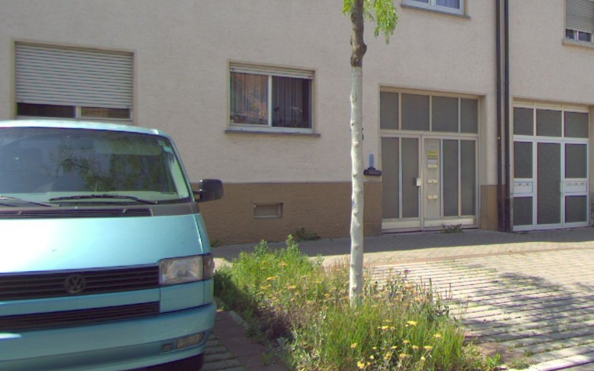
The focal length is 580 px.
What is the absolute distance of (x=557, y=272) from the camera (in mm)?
8100

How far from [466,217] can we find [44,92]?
30.2 feet

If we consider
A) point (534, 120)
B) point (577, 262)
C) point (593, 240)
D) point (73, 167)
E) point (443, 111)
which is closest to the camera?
point (73, 167)

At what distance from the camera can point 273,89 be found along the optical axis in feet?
40.3

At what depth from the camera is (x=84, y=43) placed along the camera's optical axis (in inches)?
414

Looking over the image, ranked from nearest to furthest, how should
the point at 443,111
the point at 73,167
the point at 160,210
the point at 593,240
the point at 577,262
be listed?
1. the point at 160,210
2. the point at 73,167
3. the point at 577,262
4. the point at 593,240
5. the point at 443,111

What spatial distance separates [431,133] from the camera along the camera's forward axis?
13.4m

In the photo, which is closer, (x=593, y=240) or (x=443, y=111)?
(x=593, y=240)

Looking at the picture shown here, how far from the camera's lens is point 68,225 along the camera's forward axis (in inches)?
157

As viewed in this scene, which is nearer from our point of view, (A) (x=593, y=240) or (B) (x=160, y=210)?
(B) (x=160, y=210)

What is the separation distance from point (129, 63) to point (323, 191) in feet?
14.0

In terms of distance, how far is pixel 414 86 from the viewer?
13039mm

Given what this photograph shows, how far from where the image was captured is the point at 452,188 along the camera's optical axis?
44.9ft

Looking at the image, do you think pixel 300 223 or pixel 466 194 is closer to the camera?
pixel 300 223

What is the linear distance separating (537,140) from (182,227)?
12.8m

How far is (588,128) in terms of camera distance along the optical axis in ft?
50.2

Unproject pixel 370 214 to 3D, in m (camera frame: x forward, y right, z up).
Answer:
(12.48, 1.60, -0.61)

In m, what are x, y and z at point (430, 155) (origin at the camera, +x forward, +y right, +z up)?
(13.38, 3.16, 0.68)

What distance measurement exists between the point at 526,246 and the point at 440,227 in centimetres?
280

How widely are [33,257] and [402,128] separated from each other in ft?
33.8

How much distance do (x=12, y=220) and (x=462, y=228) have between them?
11.0m

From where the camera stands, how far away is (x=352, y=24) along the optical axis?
5131 mm

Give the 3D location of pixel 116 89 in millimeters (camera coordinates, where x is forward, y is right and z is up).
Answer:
(10798, -3097, 1621)
